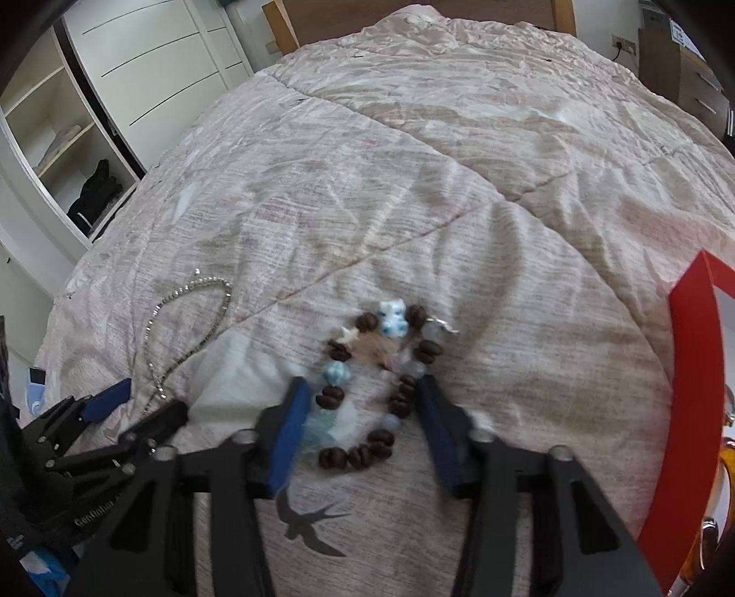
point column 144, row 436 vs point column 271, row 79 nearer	Point column 144, row 436.
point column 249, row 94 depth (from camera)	0.586m.
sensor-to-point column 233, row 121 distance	0.436m.
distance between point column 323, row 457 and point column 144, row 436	0.103m.
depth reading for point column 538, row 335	0.088m.
